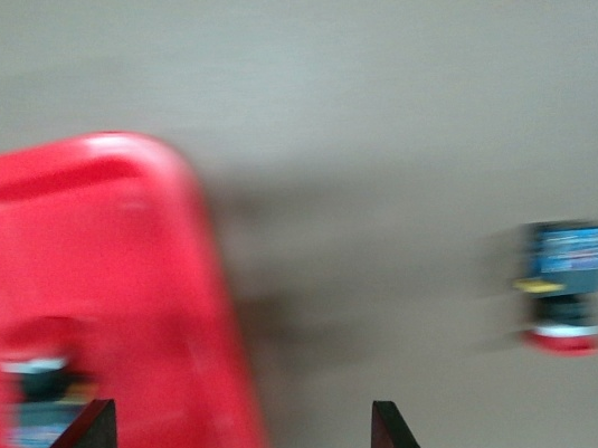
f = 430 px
> how far is the red button located at (40, 388) off the gripper centerline, left or right? Reply in plain English.
Should be 12.0 cm left.
> Along the tool's pointing axis, how far past the tip is the red button located at (40, 388)? Reply in plain English.
It's 7.4 cm.
